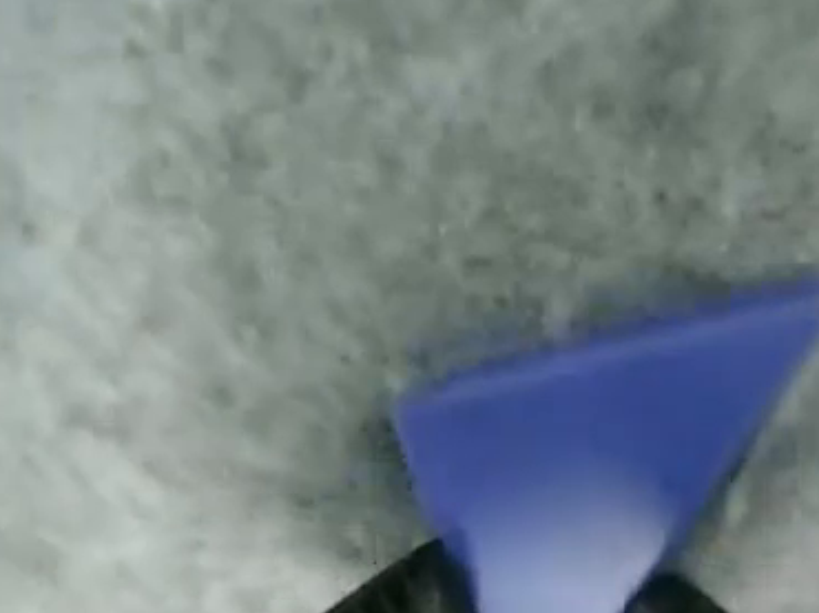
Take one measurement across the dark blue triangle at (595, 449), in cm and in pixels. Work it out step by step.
Actual size ≈ 2.7 cm
Edges: (481, 367), (693, 519)
Size in the image = √((693 − 481)² + (519 − 367)²) = 261 px
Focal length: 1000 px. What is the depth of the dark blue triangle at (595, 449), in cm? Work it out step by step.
Distance from the camera = focal length × actual size ÷ size in the image = 1000 × 2.7 ÷ 261 = 10.3 cm
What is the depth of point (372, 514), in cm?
11.2
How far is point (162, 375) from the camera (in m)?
0.109
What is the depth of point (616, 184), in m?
0.094
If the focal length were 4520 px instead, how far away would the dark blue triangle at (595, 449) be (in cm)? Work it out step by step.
Distance from the camera = focal length × actual size ÷ size in the image = 4520 × 2.7 ÷ 261 = 46.8 cm
